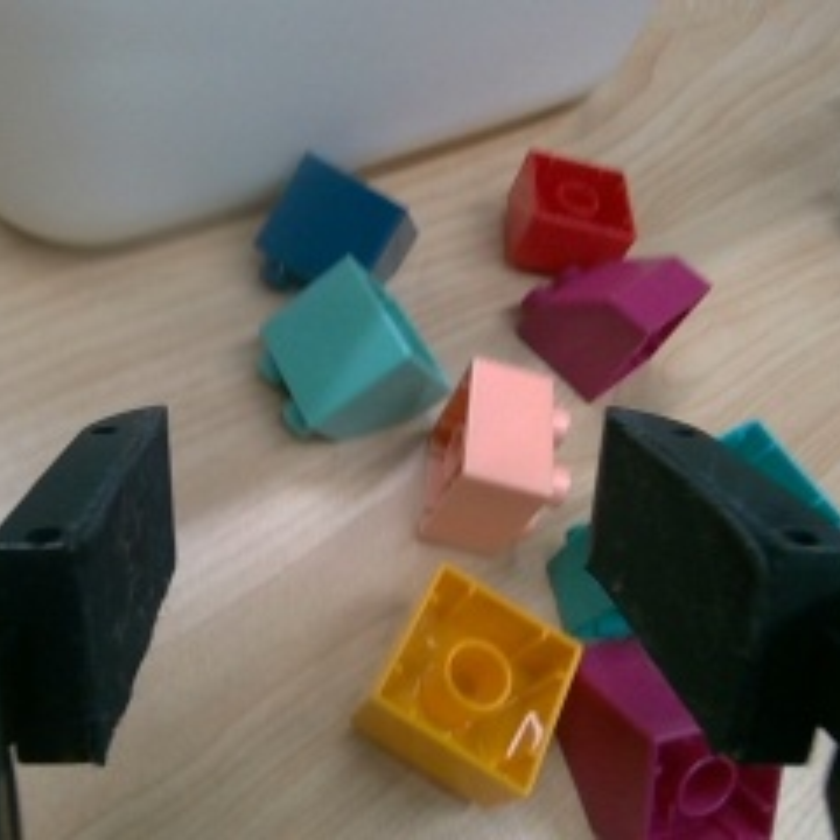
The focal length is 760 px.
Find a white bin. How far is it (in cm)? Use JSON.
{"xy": [271, 85], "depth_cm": 18.3}
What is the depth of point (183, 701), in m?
0.15
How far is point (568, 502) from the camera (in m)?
0.19
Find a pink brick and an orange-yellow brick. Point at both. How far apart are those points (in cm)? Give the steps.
Pink brick: at (498, 453), depth: about 15.6 cm
Orange-yellow brick: at (470, 684), depth: about 14.5 cm
Gap in the image plane: about 4.5 cm
Depth gap = 15.6 - 14.5 = 1.1 cm
Distance = sqrt(gap in the image plane^2 + depth gap^2) = sqrt(4.5^2 + 1.1^2) = 4.6 cm
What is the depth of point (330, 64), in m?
0.19
